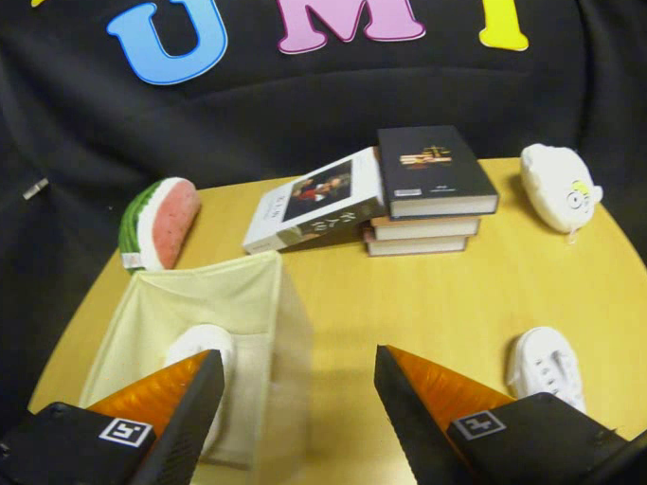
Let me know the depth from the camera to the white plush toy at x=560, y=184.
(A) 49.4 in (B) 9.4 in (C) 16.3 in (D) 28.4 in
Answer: (C) 16.3 in
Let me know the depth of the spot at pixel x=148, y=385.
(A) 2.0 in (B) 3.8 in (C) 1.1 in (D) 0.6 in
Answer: (B) 3.8 in
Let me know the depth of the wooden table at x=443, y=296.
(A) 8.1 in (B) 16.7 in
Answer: (B) 16.7 in
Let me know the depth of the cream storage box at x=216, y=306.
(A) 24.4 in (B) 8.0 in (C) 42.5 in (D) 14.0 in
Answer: (D) 14.0 in
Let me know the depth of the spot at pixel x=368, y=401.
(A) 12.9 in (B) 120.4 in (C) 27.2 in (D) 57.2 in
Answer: (A) 12.9 in
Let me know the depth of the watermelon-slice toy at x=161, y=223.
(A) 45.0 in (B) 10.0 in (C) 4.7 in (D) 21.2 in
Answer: (D) 21.2 in
